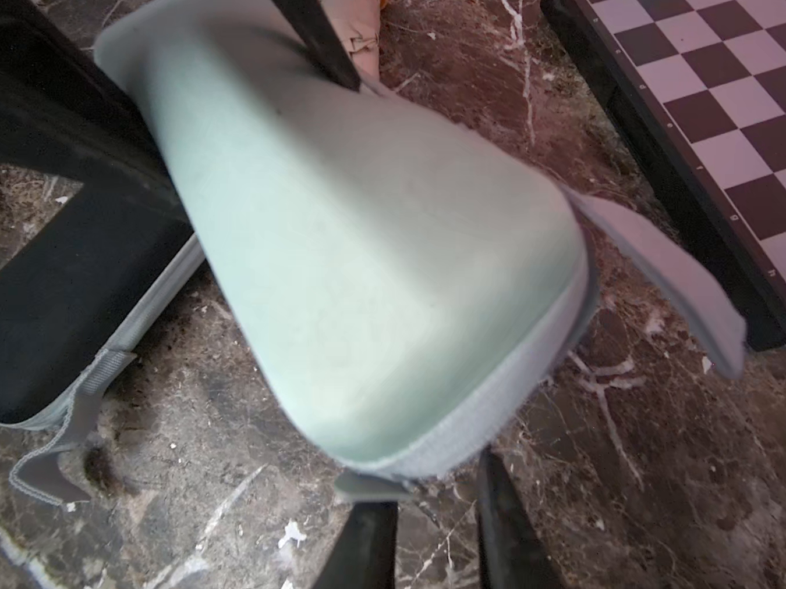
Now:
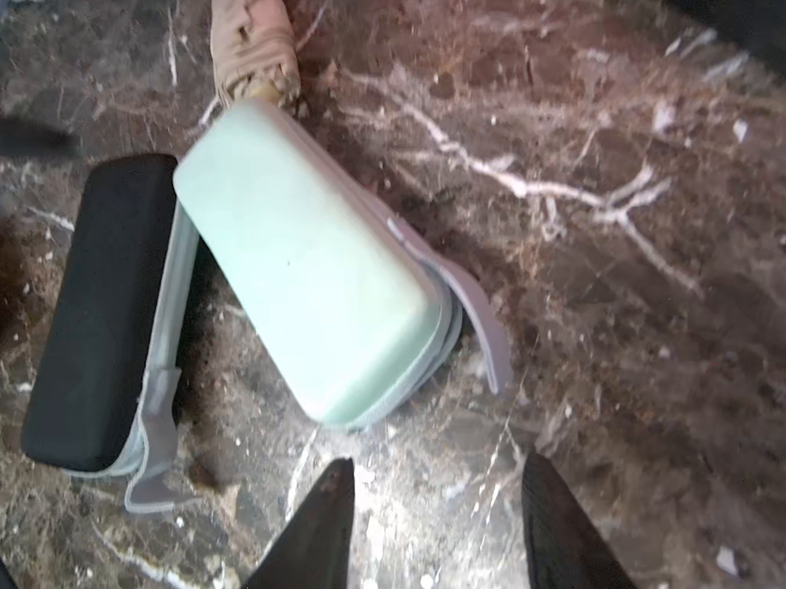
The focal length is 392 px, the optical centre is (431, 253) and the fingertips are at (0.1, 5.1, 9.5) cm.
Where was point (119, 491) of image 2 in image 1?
[9, 444]
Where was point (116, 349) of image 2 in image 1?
[90, 311]
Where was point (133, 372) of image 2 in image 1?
[90, 344]
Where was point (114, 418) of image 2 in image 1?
[49, 380]
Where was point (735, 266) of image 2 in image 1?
[673, 473]
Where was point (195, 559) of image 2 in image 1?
[73, 555]
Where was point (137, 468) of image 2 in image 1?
[44, 434]
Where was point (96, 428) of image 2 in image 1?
[27, 382]
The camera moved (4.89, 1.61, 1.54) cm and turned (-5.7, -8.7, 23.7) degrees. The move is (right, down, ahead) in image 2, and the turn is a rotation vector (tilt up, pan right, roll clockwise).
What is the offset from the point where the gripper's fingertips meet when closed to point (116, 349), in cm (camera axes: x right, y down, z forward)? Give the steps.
In image 1: (90, 311)
Lens distortion: small
Corrected for the turn = (90, 311) rotated by (5.7, 8.7, -23.7) degrees = (224, 373)
Parallax in x = 224 - 116 = 108 px
Pixels from centre = 224 - 431 = -207 px
Depth = (focal length * move right - pixels from centre * move ahead) / parallax = (392 * 4.89 - (-207) * 1.54) / 108 = (1916.88 - (-318.78)) / 108 = 2235.66 / 108 = 20.7 cm
Right of the camera ≈ -16.6 cm
Down from the camera ≈ 4.7 cm
Offset = (right, down, depth) - fingertips = (-16.6, 4.7, 20.7) - (0.1, 5.1, 9.5) = (-16.7, -0.4, 11.2) cm
Between the fingers? no
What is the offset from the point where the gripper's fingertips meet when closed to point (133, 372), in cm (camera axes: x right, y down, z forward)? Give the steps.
In image 1: (90, 344)
Lens distortion: small
Corrected for the turn = (90, 344) rotated by (5.7, 8.7, -23.7) degrees = (237, 399)
Parallax in x = 237 - 133 = 104 px
Pixels from centre = 237 - 431 = -194 px
Depth = (focal length * move right - pixels from centre * move ahead) / parallax = (392 * 4.89 - (-194) * 1.54) / 104 = (1916.88 - (-298.76)) / 104 = 2215.64 / 104 = 21.3 cm
Right of the camera ≈ -16.2 cm
Down from the camera ≈ 6.0 cm
Offset = (right, down, depth) - fingertips = (-16.2, 6.0, 21.3) - (0.1, 5.1, 9.5) = (-16.3, 0.9, 11.8) cm
Between the fingers? no
